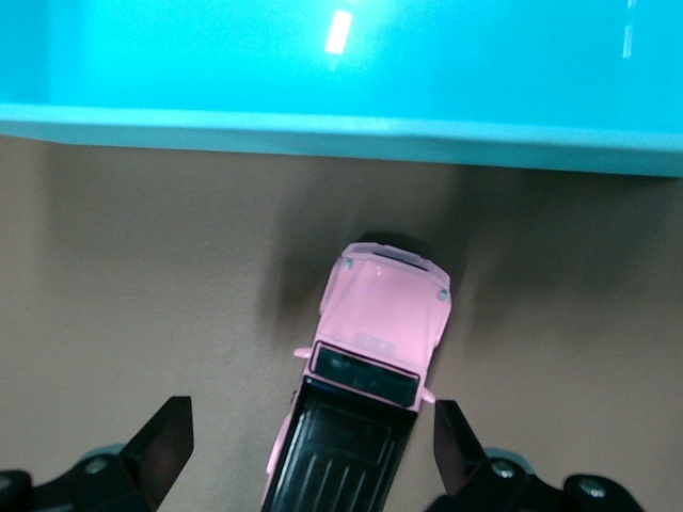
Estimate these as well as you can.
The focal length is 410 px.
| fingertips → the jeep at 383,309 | 0.048 m |
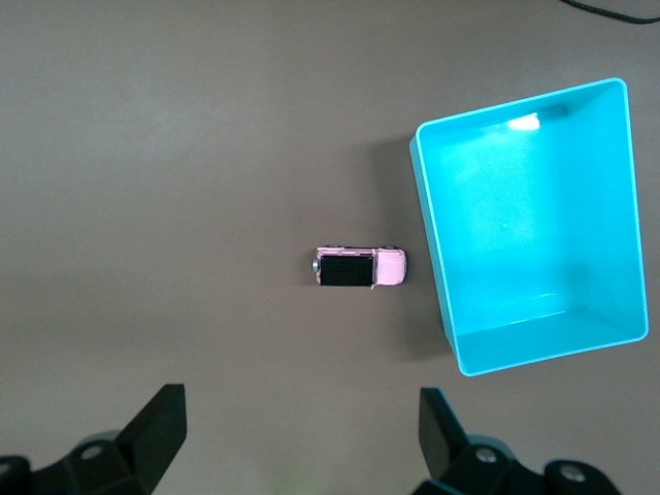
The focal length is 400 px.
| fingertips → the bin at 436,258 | 0.388 m |
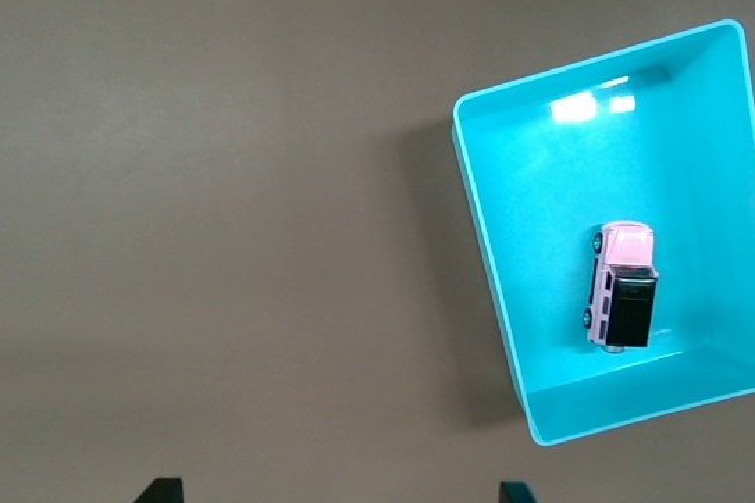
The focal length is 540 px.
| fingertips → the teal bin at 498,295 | 0.346 m |
